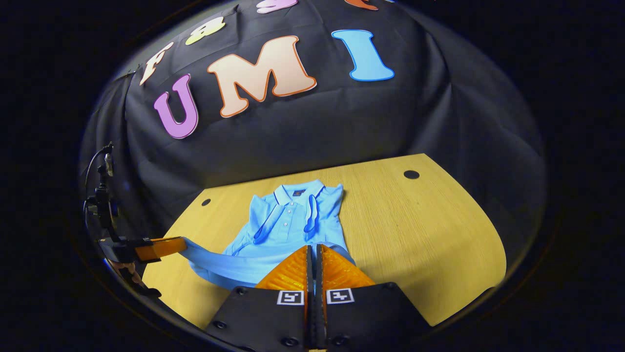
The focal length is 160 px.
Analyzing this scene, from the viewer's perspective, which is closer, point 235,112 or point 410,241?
point 410,241

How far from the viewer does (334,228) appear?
0.341 m

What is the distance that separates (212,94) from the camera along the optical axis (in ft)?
1.310

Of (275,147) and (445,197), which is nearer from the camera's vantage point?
(445,197)

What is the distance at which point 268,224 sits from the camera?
392 mm

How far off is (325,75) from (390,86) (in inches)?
9.18

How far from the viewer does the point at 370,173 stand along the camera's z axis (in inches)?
20.64

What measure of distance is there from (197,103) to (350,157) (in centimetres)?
65.7

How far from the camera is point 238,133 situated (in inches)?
20.35

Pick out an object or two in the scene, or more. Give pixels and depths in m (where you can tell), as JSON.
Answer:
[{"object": "light blue polo shirt", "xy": [292, 221], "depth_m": 0.401}, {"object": "hem", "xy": [224, 261]}, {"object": "table", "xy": [415, 220], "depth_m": 0.303}]

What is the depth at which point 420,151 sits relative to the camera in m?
0.564

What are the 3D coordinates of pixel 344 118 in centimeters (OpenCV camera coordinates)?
(11.0, -24.0, 48.7)

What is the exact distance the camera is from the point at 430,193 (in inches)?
14.01

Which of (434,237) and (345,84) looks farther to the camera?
(345,84)

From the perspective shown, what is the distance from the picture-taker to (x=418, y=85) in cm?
38.2

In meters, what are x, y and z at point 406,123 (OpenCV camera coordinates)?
(0.364, -0.247, 0.490)

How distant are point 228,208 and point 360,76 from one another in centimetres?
71.2

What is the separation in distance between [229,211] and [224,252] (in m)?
0.204
